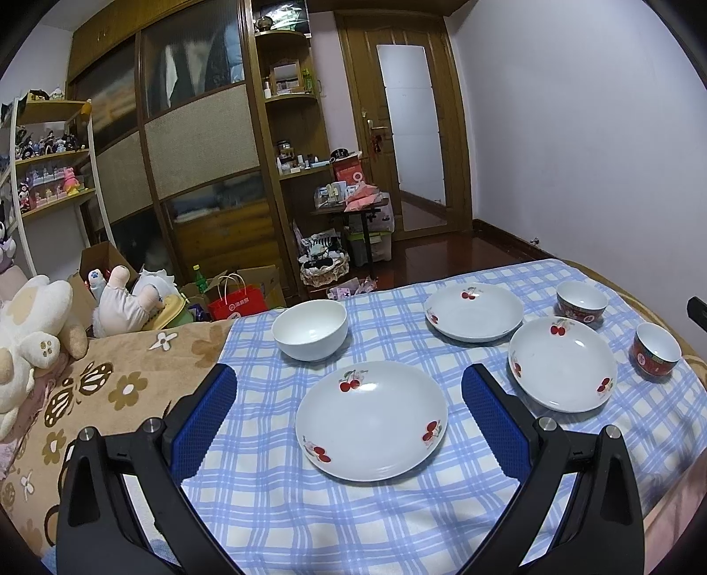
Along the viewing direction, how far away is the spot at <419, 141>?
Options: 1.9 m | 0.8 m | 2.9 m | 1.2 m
1.9 m
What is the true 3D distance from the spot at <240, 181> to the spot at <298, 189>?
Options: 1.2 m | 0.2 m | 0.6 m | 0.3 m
0.3 m
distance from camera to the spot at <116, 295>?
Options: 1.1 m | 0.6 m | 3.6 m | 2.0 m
0.6 m
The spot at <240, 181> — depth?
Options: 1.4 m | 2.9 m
1.4 m
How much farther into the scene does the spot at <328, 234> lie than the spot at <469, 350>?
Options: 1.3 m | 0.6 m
1.3 m
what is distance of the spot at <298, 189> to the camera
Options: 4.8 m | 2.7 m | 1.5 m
1.5 m
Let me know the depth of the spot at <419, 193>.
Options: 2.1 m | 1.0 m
2.1 m
